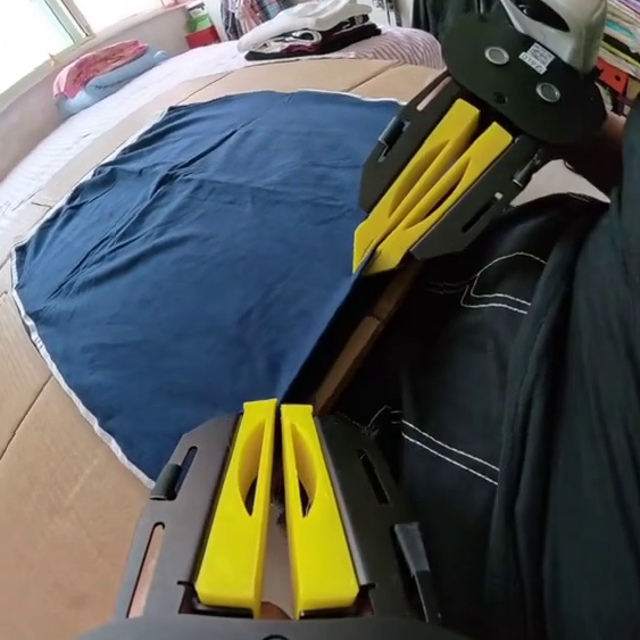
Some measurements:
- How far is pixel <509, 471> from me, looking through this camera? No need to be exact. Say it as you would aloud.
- Six inches.
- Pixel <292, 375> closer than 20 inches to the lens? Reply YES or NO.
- YES.
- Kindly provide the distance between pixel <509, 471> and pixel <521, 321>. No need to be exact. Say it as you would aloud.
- Four inches.
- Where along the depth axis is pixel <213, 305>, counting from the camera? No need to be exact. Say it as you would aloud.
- Fourteen inches.
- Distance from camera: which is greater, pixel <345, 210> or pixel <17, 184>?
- Pixel <17, 184>.
